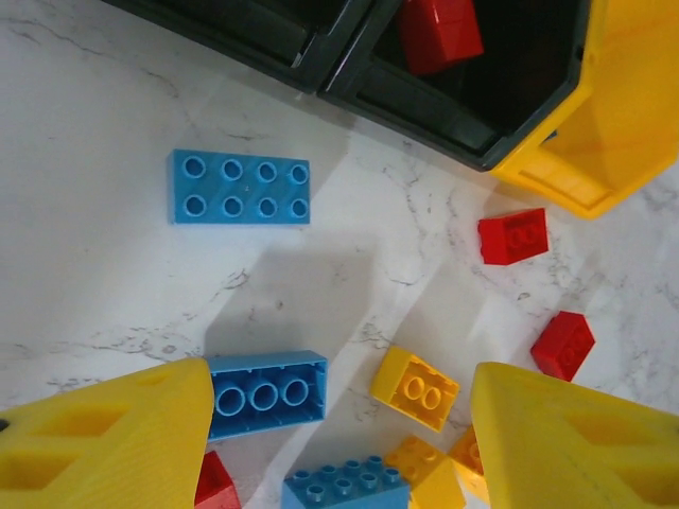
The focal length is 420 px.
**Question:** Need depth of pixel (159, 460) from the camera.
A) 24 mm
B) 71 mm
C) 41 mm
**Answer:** B

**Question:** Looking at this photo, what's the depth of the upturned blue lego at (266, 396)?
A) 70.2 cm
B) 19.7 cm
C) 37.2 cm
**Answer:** B

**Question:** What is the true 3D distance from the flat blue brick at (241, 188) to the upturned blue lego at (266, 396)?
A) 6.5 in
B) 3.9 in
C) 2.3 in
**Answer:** B

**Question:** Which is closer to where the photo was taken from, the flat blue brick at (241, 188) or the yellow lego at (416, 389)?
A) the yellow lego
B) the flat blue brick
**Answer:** B

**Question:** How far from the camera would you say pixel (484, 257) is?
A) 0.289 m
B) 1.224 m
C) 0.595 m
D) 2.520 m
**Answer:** A

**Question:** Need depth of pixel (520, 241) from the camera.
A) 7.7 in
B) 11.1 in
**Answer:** B

